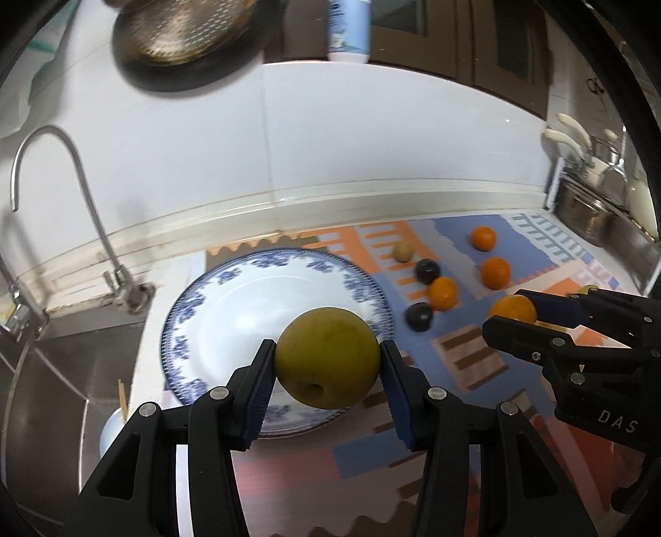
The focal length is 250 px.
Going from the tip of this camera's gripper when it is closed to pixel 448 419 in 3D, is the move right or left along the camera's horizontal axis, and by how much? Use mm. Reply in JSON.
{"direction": "right", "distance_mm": 38}

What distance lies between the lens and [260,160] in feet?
1.011

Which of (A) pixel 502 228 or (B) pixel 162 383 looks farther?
(A) pixel 502 228

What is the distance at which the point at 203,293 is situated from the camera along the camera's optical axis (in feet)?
0.835

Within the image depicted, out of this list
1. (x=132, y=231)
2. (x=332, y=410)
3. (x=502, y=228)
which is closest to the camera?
(x=332, y=410)

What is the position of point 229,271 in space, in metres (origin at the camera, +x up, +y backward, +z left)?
(0.010, -0.281, 0.115)

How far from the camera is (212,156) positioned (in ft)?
0.928

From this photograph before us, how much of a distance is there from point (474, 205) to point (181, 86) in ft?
1.758

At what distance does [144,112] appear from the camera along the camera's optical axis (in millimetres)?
208

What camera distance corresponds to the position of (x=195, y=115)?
239mm

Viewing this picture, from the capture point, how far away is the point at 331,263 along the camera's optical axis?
286 mm

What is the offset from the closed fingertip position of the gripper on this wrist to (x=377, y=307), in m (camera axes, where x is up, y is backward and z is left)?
(0.010, -0.104, -0.047)

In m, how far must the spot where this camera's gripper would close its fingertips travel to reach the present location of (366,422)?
0.079

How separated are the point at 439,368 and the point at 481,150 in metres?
0.426

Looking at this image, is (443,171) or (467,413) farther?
(443,171)

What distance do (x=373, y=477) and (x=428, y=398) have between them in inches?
4.13

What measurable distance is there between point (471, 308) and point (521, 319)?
136mm

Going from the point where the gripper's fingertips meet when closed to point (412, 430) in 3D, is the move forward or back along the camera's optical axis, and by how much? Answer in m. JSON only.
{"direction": "back", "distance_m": 0.063}

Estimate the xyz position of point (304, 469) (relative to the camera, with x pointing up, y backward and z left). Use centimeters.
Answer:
(-12.6, -13.4, 1.6)

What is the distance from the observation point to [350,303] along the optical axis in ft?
0.804

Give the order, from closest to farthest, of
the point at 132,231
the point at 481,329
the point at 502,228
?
the point at 481,329, the point at 132,231, the point at 502,228

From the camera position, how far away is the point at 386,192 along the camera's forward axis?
380mm

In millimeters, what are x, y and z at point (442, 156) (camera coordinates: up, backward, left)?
(216, -371, -200)

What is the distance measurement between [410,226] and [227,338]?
0.300 m

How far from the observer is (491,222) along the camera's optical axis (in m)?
0.399

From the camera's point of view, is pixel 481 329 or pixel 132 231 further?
pixel 132 231

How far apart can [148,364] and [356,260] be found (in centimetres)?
26.3
